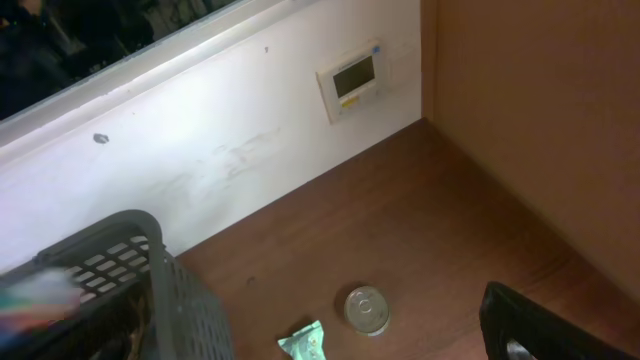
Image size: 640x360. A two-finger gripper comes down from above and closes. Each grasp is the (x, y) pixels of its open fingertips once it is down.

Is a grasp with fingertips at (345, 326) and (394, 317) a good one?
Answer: Yes

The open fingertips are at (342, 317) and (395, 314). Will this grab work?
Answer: Yes

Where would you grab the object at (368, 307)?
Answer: [[344, 324], [391, 302]]

